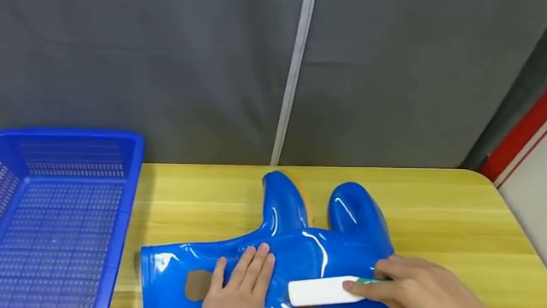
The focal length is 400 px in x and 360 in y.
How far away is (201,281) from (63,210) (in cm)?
27.4

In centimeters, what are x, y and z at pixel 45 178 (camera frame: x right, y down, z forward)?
(-40.4, 4.9, 66.1)

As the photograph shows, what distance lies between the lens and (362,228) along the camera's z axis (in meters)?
0.608

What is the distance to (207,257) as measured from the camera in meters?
0.574

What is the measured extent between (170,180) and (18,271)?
282 millimetres

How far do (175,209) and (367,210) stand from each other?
30.6cm

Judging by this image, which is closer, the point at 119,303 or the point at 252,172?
the point at 119,303

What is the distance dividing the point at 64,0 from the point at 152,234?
1.285 ft

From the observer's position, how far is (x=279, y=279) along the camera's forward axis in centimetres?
54.8

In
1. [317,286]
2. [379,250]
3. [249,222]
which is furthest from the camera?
[249,222]

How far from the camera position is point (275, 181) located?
0.635 metres

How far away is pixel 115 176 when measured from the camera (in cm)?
66.9

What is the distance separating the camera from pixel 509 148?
76.3 cm

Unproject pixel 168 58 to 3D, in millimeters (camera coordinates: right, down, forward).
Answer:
(-150, -153, 557)

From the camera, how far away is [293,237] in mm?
583

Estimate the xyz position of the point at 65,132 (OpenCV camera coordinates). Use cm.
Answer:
(-34.4, -4.0, 62.1)

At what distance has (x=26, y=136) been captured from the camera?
1.994 ft

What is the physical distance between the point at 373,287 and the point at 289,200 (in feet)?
0.611

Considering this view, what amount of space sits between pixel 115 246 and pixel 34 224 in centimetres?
21.4

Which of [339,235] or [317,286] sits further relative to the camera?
[339,235]

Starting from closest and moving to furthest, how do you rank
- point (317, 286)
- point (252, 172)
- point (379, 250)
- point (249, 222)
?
point (317, 286)
point (379, 250)
point (249, 222)
point (252, 172)

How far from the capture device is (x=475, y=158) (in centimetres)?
82.8
